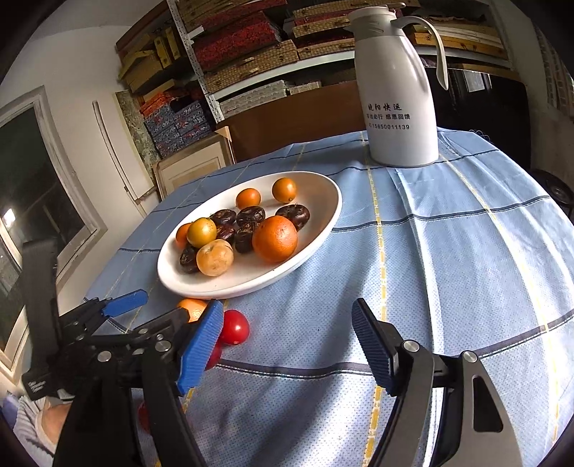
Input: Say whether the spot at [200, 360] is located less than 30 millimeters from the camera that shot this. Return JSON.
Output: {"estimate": false}
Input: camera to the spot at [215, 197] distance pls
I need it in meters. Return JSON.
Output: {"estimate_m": 0.371}
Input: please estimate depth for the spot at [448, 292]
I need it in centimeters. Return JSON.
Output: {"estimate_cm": 14.5}
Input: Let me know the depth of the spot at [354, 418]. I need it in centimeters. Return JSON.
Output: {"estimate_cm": 10.3}
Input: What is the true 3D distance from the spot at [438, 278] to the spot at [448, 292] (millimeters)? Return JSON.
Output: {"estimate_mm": 18}
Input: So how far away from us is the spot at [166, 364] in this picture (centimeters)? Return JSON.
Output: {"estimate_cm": 6.2}
